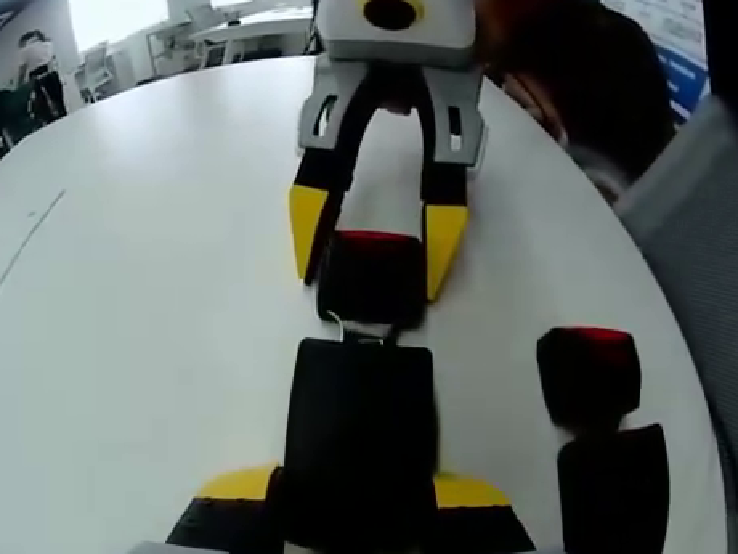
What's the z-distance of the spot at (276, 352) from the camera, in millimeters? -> 150 millimeters
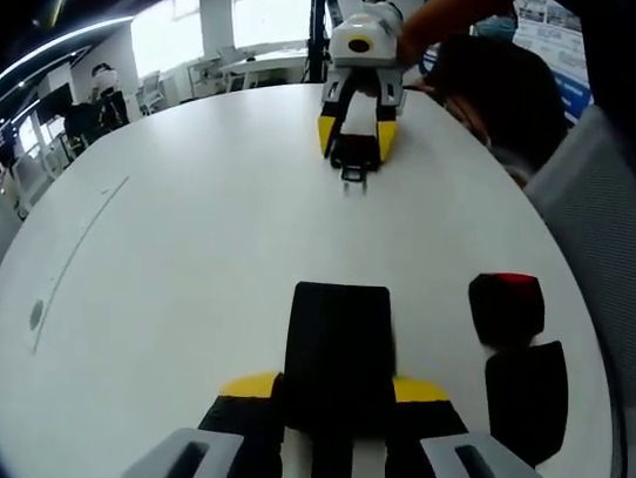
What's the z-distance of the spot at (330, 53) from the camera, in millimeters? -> 237 millimeters
